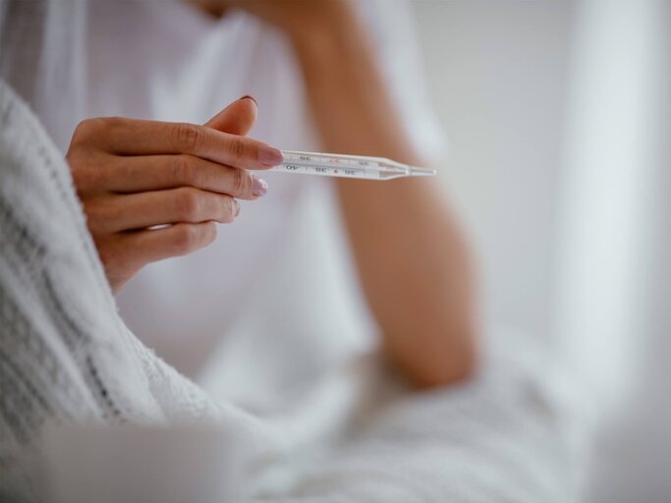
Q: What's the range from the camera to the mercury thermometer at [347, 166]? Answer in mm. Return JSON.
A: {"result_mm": 379}
